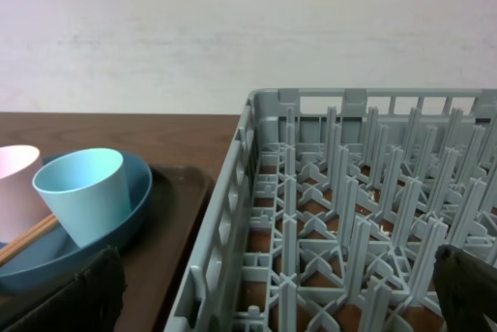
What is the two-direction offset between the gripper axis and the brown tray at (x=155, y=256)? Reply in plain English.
It's 12.0 centimetres to the left and 15.1 centimetres down.
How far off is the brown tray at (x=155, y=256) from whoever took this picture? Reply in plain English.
Roughly 31.9 centimetres from the viewpoint.
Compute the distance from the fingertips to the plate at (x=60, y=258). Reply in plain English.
I estimate 23.3 centimetres.
